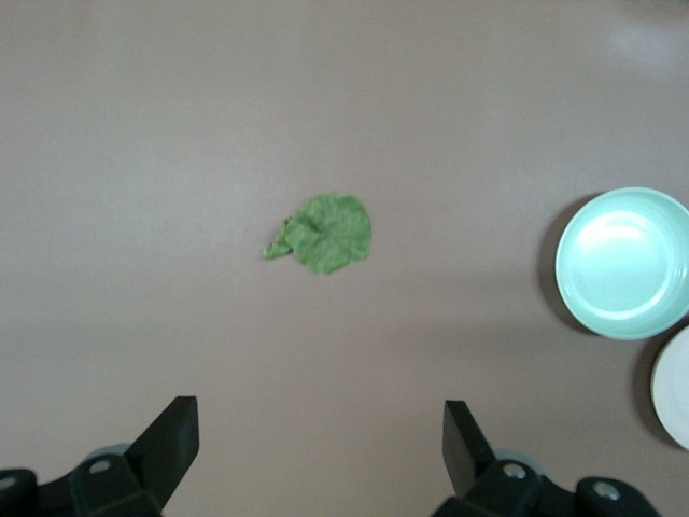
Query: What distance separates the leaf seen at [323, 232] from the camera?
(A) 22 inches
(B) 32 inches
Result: (A)
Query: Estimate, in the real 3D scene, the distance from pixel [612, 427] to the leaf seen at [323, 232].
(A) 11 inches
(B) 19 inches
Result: (B)
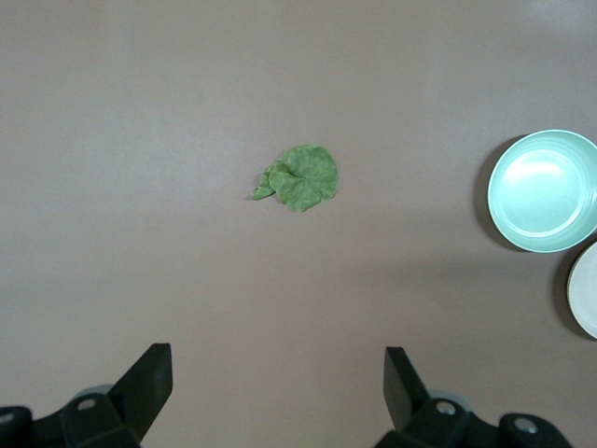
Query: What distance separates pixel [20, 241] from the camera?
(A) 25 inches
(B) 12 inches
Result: (A)
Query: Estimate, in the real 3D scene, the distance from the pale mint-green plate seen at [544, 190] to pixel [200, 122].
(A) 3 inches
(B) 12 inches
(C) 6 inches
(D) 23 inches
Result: (D)
